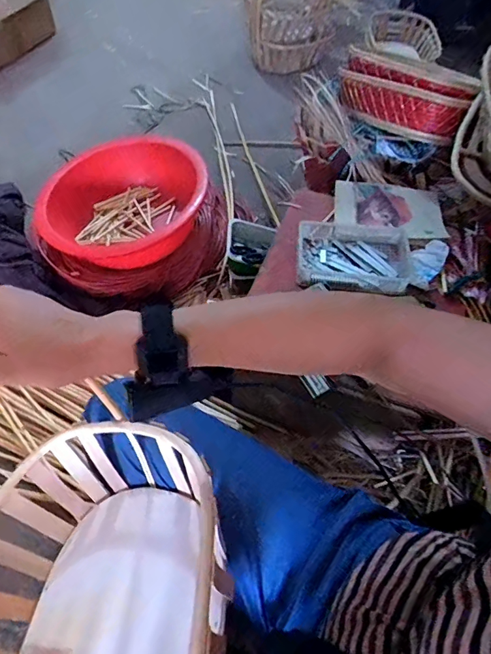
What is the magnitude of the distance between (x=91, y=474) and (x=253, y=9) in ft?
6.345

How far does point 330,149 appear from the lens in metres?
1.210

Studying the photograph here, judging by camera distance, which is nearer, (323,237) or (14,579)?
(14,579)

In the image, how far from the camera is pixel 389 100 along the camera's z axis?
112.3 cm

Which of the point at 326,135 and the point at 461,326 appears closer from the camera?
the point at 461,326

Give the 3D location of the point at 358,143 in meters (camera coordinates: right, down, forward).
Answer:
(0.304, -0.496, 1.161)

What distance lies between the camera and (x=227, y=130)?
1.713 m

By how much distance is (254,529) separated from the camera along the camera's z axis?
0.498 m

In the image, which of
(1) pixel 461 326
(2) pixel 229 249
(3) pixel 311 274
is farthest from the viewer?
(2) pixel 229 249

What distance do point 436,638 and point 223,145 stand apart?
1.635 meters

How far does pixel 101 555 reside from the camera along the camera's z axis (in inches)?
19.26

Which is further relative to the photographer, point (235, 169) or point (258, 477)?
point (235, 169)

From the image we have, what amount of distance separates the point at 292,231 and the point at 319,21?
1.781 meters

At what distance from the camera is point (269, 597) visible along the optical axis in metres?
0.473

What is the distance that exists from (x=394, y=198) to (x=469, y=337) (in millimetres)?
898

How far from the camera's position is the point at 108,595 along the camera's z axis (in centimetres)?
46.2

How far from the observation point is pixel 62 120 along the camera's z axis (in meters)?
1.743

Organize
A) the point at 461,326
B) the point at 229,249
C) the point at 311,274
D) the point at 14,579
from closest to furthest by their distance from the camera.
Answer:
the point at 461,326, the point at 14,579, the point at 311,274, the point at 229,249

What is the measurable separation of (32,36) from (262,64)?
1.025 metres

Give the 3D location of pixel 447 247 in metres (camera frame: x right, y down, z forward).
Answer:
(0.479, -0.189, 1.019)

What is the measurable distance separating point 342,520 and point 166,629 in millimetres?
221

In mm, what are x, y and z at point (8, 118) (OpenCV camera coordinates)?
(-950, -835, 1722)

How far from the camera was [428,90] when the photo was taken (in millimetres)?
1051
